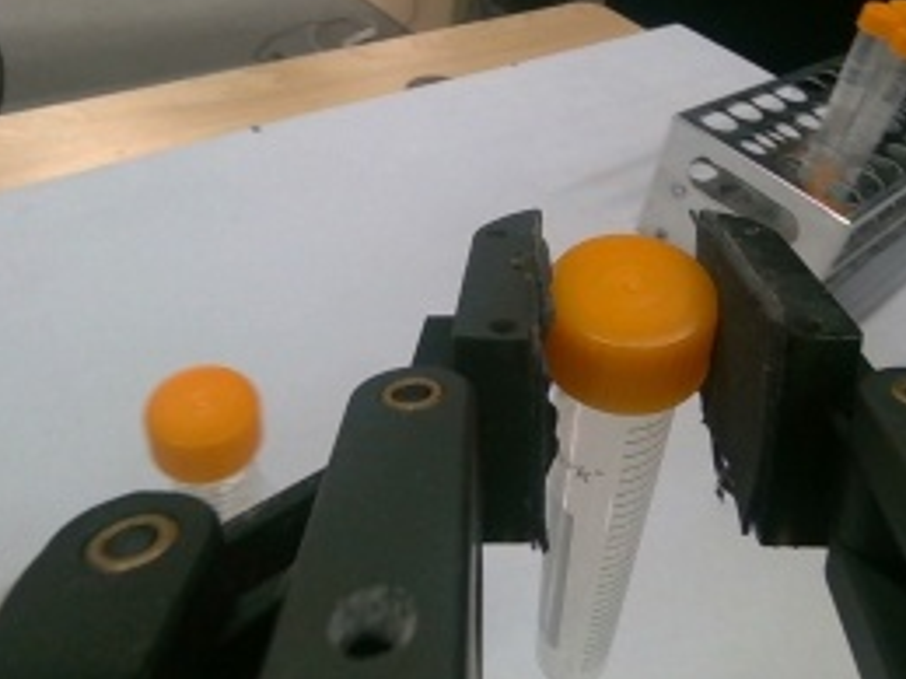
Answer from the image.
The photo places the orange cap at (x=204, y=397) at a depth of 6 in.
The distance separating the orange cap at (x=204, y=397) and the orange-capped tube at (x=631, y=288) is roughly 4 in.
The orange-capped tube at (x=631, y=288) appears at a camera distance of 4 in.
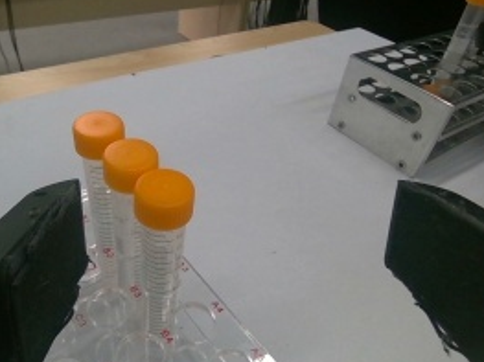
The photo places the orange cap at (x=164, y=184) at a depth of 5 in.
